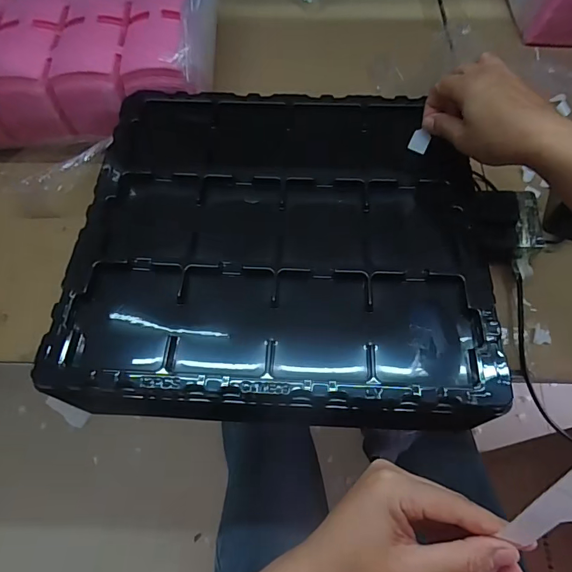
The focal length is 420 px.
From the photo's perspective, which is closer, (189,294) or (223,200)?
(189,294)

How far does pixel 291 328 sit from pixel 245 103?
26.0cm

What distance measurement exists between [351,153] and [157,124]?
0.691 feet

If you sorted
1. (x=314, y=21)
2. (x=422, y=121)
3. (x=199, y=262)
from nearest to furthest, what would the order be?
1. (x=199, y=262)
2. (x=422, y=121)
3. (x=314, y=21)

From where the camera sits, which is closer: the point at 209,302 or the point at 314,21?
the point at 209,302

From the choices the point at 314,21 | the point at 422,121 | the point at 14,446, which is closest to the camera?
the point at 422,121

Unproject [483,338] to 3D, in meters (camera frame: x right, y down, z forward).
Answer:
(0.161, 0.043, 0.337)

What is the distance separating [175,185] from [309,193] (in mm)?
133

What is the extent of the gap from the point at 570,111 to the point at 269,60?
0.444 meters

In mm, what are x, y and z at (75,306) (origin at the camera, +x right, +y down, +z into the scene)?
(-180, 18, 360)

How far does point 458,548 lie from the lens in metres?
0.248

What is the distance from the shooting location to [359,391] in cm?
31.7

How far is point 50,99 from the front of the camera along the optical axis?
1.608 feet

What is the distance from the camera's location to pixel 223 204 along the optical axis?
0.410 m

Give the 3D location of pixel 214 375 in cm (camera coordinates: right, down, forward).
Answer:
(-5.6, 7.0, 32.7)

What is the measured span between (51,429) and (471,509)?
1.190m

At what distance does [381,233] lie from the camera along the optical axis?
0.401 m

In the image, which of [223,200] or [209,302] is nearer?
[209,302]

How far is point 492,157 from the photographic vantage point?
1.134ft

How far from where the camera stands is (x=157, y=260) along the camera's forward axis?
379mm

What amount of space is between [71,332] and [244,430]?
328 millimetres

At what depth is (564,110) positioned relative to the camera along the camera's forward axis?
561 millimetres

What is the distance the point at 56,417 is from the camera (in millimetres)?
1160
